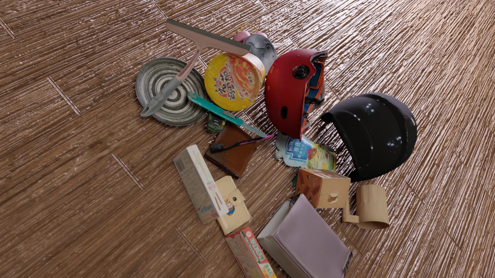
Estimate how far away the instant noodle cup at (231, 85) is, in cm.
86.2
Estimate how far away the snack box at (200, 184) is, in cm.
74.4
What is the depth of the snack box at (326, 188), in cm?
88.3
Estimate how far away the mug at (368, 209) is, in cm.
96.8
